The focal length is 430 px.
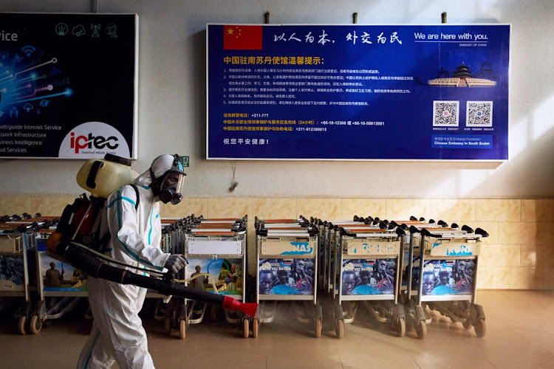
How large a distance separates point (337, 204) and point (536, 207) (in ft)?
7.86

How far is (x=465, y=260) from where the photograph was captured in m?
3.76

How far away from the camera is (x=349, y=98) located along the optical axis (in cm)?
505

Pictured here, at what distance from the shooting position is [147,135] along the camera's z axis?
5.16m

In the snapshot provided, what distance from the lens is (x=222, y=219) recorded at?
4.34 metres

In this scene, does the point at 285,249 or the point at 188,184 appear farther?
the point at 188,184

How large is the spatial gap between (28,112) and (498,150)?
5573mm

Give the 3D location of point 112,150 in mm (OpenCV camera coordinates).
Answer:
(-1930, -395, 5023)

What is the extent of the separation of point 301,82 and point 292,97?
0.66 feet

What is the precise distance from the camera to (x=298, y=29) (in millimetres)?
5031

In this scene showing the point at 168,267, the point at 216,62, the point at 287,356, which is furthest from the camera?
the point at 216,62

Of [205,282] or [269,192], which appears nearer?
[205,282]

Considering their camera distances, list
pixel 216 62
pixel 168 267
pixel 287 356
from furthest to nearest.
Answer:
pixel 216 62 > pixel 287 356 > pixel 168 267

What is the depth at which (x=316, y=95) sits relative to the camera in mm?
5051

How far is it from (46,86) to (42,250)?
7.58 ft

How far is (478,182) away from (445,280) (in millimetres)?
1927

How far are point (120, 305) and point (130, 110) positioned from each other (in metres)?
3.21

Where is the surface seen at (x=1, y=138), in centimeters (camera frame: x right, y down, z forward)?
(-326, -55, 505)

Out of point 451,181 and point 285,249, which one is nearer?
point 285,249

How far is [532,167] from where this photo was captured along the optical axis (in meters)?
5.19

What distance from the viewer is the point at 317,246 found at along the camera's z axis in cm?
364

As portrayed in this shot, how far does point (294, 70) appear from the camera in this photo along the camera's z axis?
505 cm

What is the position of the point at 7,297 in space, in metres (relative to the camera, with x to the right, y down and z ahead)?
(-2.67, 1.12, 4.23)
